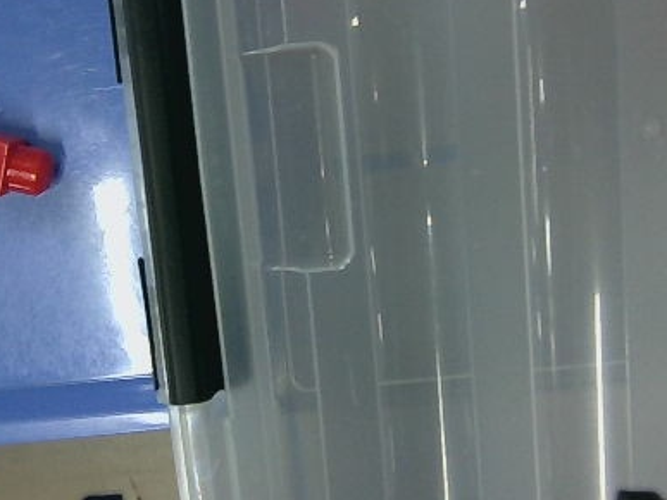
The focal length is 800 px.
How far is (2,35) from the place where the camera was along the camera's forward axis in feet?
1.45

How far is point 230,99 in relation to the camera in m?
0.29

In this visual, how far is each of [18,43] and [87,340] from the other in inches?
7.02

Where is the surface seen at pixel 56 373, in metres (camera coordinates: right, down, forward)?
(-0.169, 0.075, 0.485)

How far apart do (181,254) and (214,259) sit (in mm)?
13

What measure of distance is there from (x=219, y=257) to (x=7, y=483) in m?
0.29

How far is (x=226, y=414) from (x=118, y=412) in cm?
17.9

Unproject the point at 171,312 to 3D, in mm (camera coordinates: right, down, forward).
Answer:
(-61, 24, 301)

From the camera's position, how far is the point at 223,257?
0.30 meters

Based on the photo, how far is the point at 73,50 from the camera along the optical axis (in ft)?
1.47

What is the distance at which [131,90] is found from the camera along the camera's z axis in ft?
0.94

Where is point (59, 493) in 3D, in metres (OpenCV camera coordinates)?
(-0.171, 0.152, 0.501)

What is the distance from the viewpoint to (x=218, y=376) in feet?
1.02

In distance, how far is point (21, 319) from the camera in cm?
47.7

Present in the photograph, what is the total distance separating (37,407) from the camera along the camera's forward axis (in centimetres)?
48.0

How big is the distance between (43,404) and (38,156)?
5.94 inches

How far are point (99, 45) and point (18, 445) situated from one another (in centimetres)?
24.8

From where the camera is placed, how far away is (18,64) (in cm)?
44.7
